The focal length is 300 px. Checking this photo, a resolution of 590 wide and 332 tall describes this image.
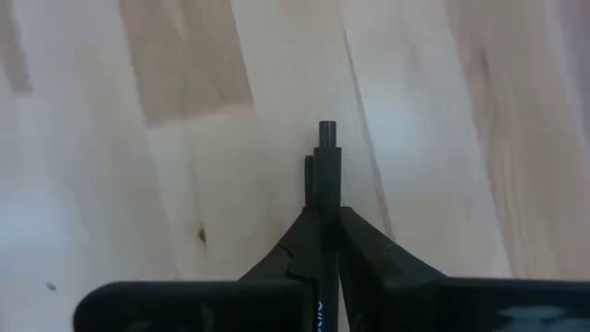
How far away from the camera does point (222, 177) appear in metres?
0.124

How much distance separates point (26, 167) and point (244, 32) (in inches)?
4.23

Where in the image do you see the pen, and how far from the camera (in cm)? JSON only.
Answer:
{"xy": [328, 138], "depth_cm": 11.2}

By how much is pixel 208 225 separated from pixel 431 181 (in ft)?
0.308

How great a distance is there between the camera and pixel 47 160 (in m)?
0.124

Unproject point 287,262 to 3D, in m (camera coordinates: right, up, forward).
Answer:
(-0.002, -0.021, 0.065)

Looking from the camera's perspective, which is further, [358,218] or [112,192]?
[112,192]

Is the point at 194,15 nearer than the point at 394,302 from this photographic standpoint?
No

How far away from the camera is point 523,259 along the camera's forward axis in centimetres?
12.2

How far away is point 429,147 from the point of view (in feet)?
0.404

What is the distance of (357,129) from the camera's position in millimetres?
124

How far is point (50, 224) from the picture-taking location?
0.406ft

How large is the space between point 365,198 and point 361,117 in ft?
0.110

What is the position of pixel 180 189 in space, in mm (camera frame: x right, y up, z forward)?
(-48, -9, 124)

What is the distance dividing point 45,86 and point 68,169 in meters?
0.036

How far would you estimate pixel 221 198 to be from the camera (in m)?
0.124

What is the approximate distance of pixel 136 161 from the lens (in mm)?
124
